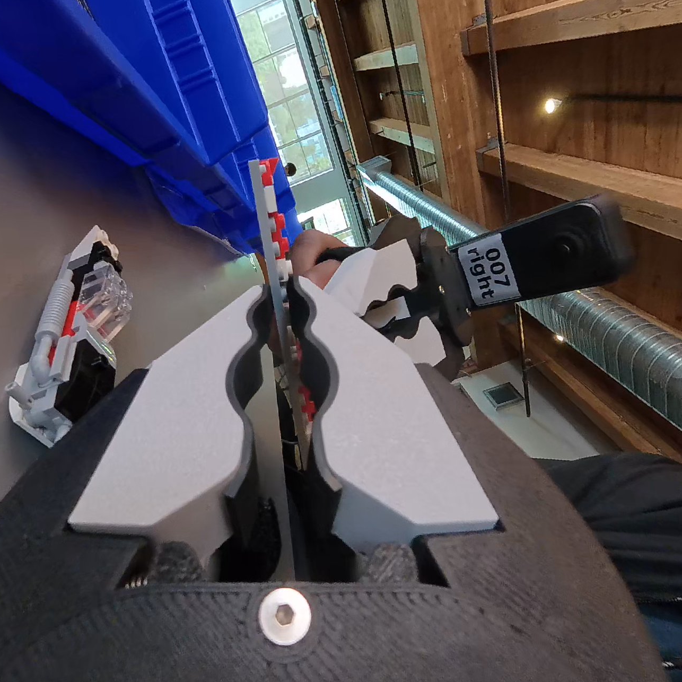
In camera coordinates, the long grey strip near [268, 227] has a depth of 13.3 centimeters.
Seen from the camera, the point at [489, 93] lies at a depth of 488.1 centimeters.
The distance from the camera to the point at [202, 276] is 37.0 centimeters.
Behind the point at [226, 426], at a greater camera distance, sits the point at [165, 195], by 25.2 centimeters.
